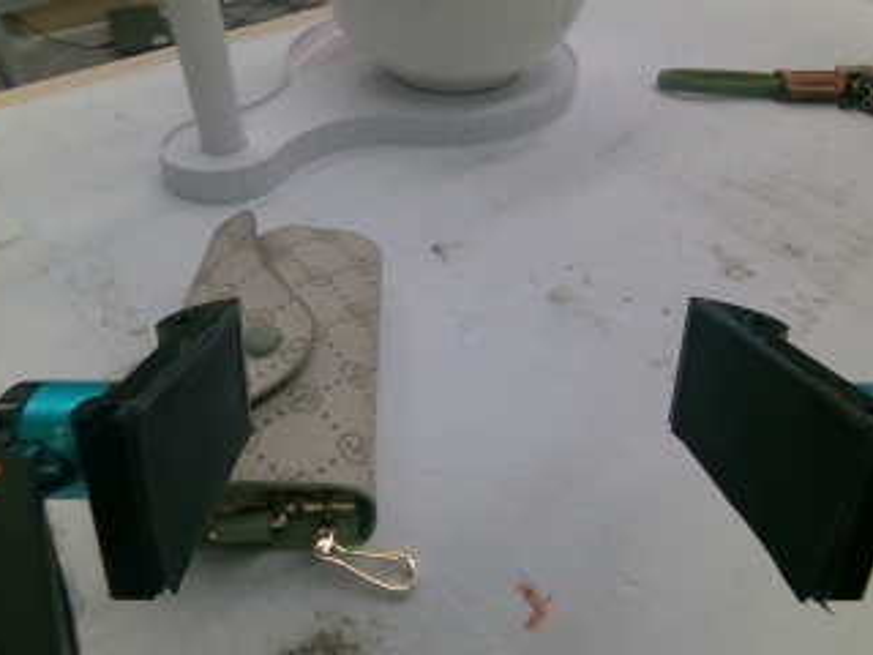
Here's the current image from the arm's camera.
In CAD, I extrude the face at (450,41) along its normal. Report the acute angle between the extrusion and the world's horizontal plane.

~19 degrees

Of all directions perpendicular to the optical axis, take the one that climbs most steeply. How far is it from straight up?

~44 degrees

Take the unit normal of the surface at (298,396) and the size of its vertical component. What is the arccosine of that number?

~10 degrees

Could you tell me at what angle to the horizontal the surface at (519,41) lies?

~65 degrees

